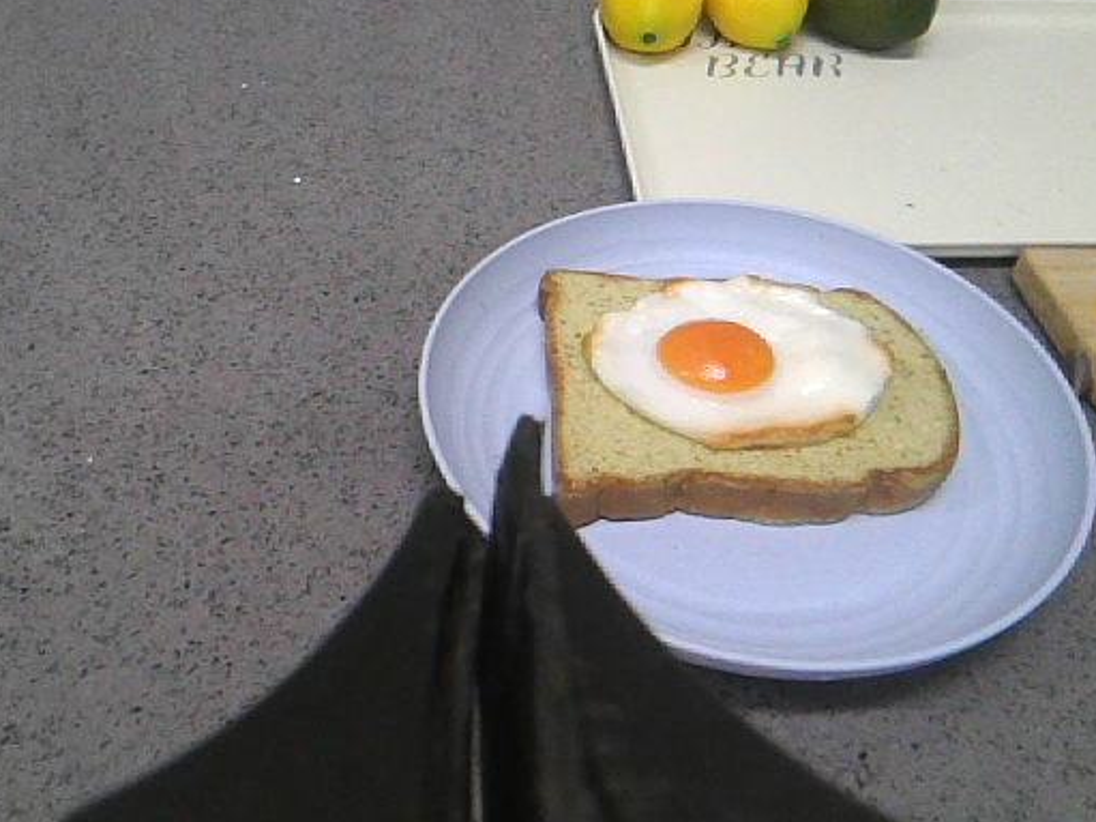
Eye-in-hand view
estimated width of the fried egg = 10.4 cm
